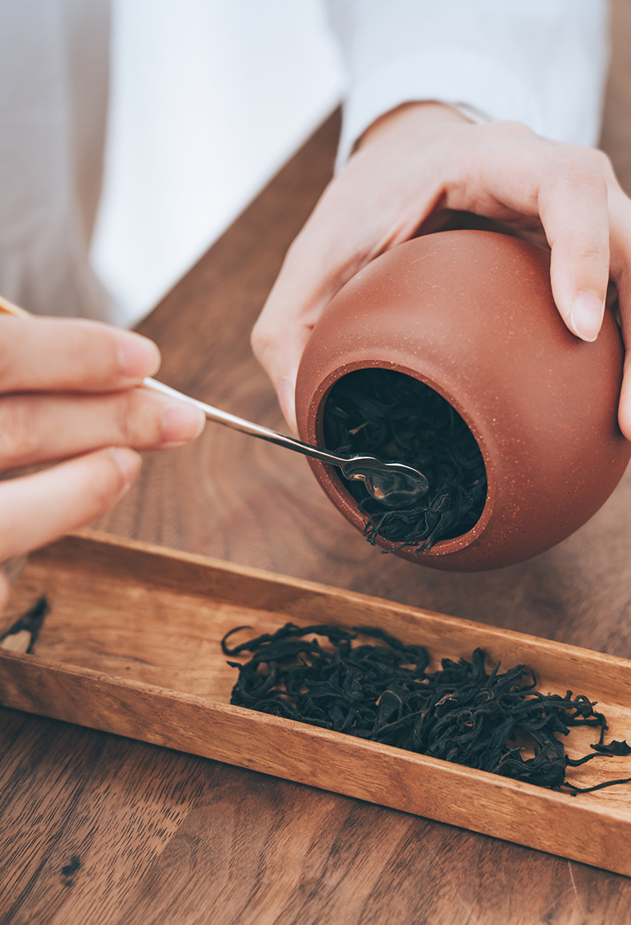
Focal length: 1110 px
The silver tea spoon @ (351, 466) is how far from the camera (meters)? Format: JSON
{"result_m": 0.302}
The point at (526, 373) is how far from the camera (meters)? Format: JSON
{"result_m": 0.274}
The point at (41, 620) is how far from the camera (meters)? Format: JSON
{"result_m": 0.347}
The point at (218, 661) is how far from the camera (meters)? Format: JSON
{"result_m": 0.329}
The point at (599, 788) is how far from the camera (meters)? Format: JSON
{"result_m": 0.281}
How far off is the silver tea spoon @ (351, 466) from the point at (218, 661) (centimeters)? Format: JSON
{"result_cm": 7.5}
